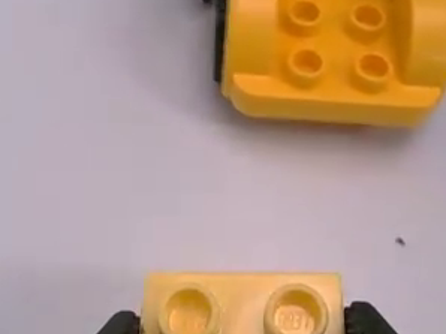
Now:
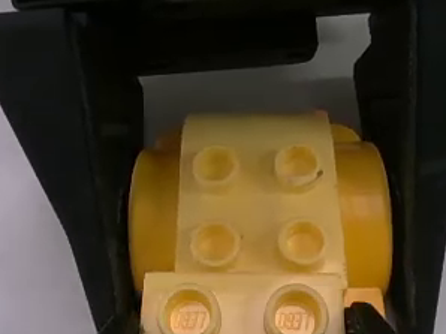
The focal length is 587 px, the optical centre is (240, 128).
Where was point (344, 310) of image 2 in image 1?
on the gripper
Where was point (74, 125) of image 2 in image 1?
out of view
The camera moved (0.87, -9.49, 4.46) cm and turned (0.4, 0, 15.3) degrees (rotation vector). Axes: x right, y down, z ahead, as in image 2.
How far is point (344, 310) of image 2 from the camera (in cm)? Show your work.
Match in image 1: it moves with the camera, so can't triangulate
Estimated depth ~ 9.1 cm
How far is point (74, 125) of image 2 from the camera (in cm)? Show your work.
Match in image 1: out of view, so can't triangulate
Estimated depth ~ 11.1 cm
